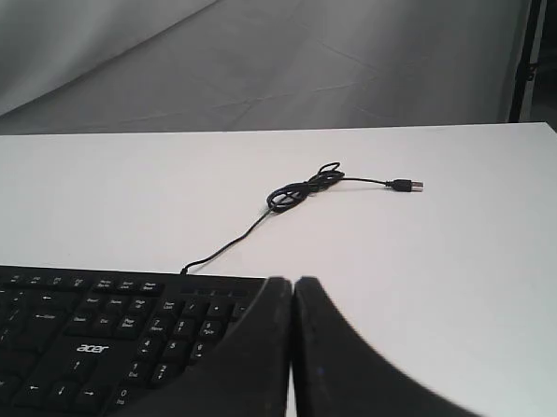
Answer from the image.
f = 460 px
Q: How far is the fingertip position from the keyboard located at (90,351) (centimetres)? Roughly is fine. Tell me briefly.
A: The gap is 26 centimeters.
